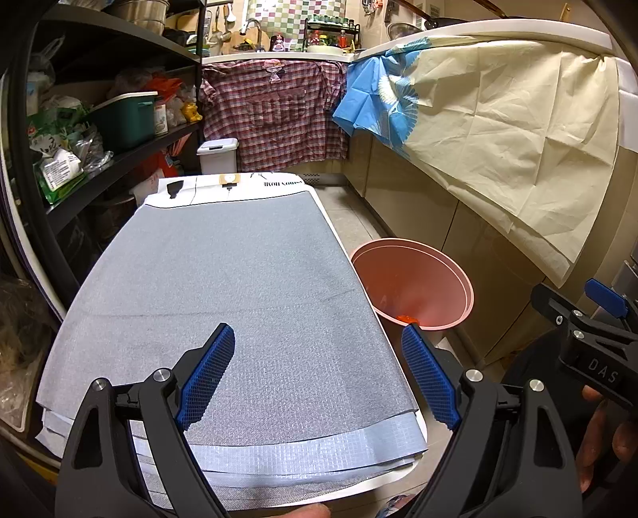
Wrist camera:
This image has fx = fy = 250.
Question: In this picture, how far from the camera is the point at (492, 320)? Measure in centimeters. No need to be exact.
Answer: 43

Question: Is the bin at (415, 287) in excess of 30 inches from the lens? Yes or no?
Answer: No

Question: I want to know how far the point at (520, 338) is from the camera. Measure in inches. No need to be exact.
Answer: 14

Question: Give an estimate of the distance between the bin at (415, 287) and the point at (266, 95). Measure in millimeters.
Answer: 1165

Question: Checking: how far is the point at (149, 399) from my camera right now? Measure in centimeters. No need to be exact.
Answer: 5

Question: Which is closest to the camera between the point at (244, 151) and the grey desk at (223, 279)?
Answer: grey desk at (223, 279)

